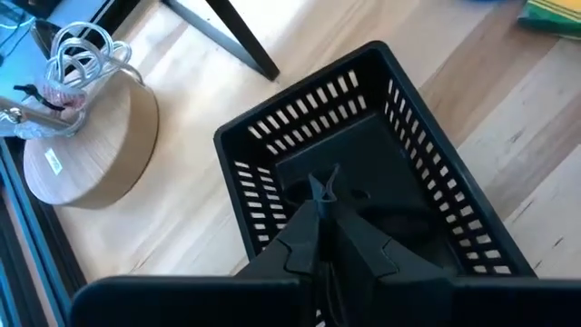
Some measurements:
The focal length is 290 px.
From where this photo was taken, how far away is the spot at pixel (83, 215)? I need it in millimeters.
Around 280 mm.
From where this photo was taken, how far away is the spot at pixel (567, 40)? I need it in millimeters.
Around 177 mm.
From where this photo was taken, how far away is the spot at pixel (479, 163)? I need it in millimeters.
Around 176 mm.
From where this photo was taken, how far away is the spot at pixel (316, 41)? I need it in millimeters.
Around 238 mm.
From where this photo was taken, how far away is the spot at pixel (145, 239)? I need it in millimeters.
Around 248 mm.
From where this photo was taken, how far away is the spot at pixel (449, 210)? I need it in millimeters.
Around 156 mm.
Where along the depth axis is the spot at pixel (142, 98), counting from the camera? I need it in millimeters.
Depth: 267 mm.
